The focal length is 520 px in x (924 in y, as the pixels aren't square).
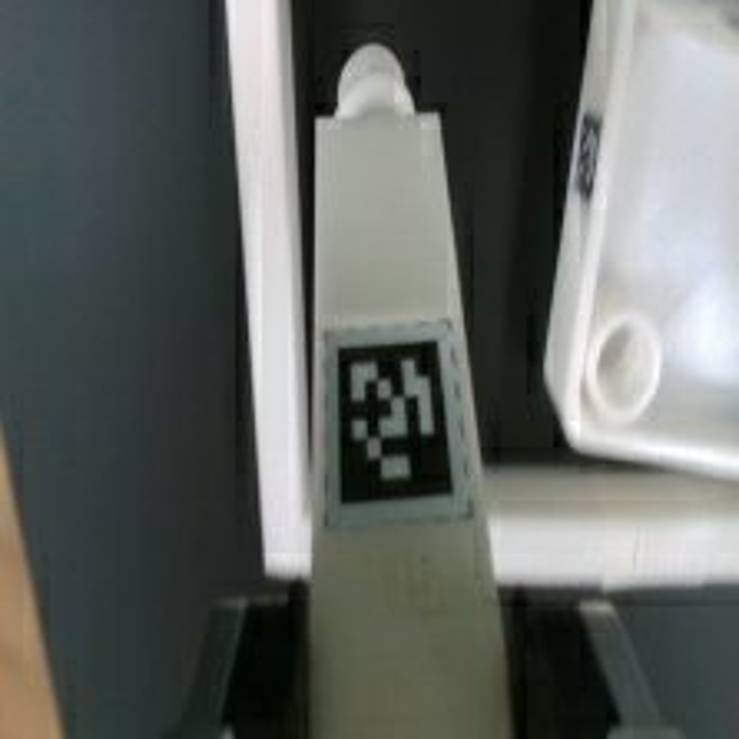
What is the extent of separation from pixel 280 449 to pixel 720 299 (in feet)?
0.727

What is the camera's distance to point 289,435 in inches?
9.91

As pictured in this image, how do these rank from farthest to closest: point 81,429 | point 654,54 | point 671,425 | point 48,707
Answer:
point 48,707
point 81,429
point 671,425
point 654,54

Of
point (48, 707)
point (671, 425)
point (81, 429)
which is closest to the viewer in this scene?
point (671, 425)

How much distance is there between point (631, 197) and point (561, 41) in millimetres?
55

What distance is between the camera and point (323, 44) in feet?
0.787

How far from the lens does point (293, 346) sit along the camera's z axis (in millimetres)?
242

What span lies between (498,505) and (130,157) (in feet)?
0.678

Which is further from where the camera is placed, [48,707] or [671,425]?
[48,707]

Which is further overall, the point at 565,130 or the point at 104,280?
the point at 104,280

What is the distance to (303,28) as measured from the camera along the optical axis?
0.239 metres

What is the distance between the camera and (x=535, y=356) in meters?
0.271

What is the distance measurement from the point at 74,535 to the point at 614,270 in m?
0.305

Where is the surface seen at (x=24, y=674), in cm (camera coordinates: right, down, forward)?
(-21.5, 10.7, 32.8)

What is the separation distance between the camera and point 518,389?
275 mm

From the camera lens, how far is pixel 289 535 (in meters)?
0.263

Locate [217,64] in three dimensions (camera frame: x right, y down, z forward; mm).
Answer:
(-71, -80, 244)

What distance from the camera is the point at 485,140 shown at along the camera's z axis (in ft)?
0.813

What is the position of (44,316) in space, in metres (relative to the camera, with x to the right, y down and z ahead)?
(-0.169, -0.016, 0.274)

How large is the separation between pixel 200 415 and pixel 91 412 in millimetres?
59

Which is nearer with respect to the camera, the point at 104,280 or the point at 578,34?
the point at 578,34

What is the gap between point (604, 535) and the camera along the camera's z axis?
10.29 inches

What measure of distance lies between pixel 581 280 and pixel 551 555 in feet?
0.266
